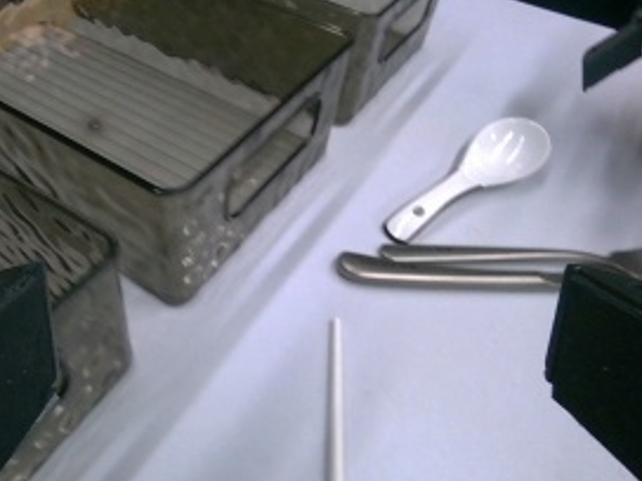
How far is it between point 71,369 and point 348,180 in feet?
0.649

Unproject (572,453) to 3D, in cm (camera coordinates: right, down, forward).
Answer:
(10.6, 9.1, 23.2)

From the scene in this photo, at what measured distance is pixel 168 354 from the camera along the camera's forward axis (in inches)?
8.75

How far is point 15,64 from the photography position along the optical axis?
1.108ft

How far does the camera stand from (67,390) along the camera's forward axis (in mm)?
172

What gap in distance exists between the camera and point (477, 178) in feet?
1.059

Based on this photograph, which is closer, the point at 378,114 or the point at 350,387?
the point at 350,387

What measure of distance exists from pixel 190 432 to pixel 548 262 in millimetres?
209

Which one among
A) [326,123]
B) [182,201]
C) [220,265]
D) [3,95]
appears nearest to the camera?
[182,201]

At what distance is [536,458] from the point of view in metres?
0.227

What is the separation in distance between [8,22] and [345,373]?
34.1cm

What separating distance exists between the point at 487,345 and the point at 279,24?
211mm

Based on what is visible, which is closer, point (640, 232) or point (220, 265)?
point (220, 265)

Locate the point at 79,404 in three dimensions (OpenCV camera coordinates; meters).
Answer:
(-0.093, 0.063, 0.185)

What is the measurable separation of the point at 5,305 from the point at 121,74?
325mm

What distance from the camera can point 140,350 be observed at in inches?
8.72

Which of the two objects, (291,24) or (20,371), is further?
(291,24)

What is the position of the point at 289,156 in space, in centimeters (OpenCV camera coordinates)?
(-1.8, -4.5, 27.6)

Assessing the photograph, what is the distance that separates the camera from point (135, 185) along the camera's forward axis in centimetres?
18.2

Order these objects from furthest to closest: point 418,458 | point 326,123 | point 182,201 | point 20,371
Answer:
point 326,123
point 418,458
point 182,201
point 20,371

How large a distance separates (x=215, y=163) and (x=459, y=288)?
14.8cm

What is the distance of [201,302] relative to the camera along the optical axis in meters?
0.243

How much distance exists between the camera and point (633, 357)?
7.5cm
